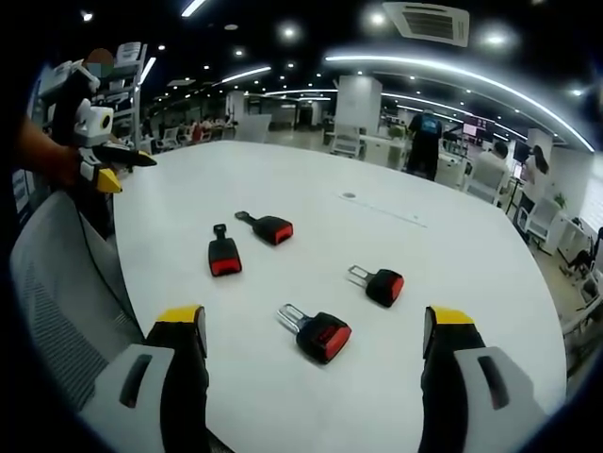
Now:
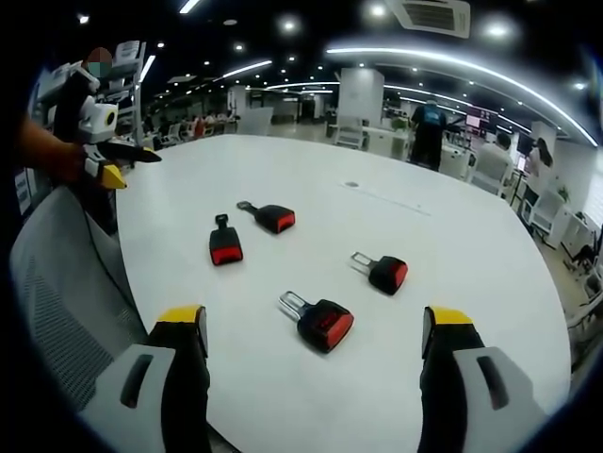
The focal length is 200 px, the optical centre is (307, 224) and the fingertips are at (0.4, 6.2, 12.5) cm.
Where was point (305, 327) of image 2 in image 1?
[304, 340]
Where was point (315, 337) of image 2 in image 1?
[313, 349]
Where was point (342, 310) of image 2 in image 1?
[340, 322]
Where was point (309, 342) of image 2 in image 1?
[308, 353]
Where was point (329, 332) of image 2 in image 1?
[327, 344]
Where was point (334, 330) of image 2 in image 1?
[333, 343]
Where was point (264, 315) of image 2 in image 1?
[263, 327]
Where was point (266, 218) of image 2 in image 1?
[264, 229]
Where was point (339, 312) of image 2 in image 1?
[337, 325]
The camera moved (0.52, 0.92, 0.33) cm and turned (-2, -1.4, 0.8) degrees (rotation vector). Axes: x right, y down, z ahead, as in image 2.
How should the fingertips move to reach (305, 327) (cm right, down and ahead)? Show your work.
Match in image 1: (304, 340)
Lens distortion: too large to triangulate
Depth by eye ~ 18.8 cm
Right of the camera ~ -0.2 cm
Down from the camera ~ 10.8 cm
From the fingertips = (right, down, depth) - fingertips = (-0.2, 10.8, 18.8) - (0.4, 6.2, 12.5) = (-0.6, 4.6, 6.3) cm
Between the fingers? no
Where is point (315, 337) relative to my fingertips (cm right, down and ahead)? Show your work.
Match in image 1: (313, 349)
Lens distortion: too large to triangulate
Depth by eye ~ 18.0 cm
Right of the camera ~ 0.8 cm
Down from the camera ~ 11.5 cm
From the fingertips = (right, down, depth) - fingertips = (0.8, 11.5, 18.0) - (0.4, 6.2, 12.5) = (0.4, 5.3, 5.5) cm
Between the fingers? no
